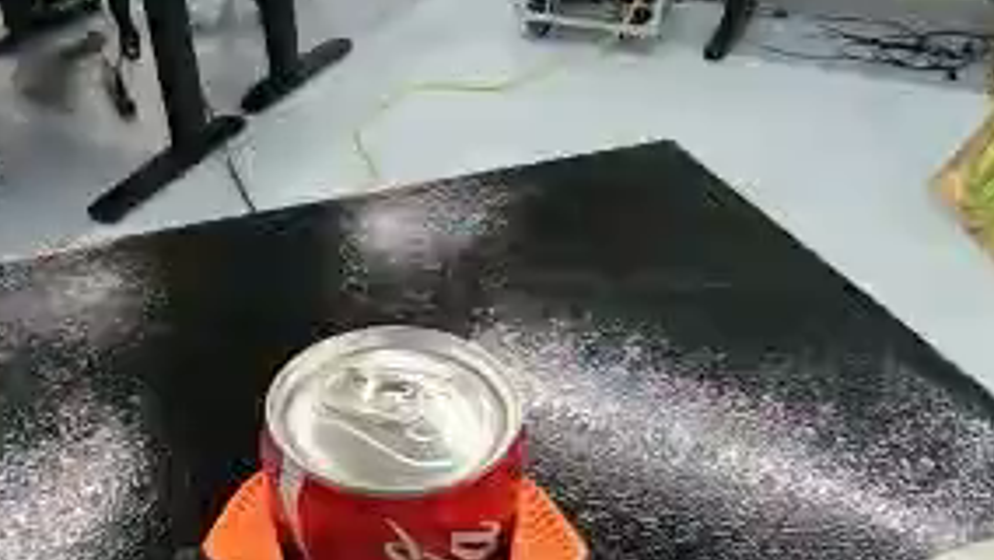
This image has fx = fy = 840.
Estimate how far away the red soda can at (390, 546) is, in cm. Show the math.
True span: about 4.6 cm
Edges: (288, 546), (509, 546)
Span in pixels = 509 - 288 = 221 px
Distance from the camera = focal length * true span / span in pixels = 840 * 4.6 / 221 = 17.5 cm
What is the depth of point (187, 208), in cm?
209.0
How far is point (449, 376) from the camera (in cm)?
18.2
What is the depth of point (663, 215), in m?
0.51
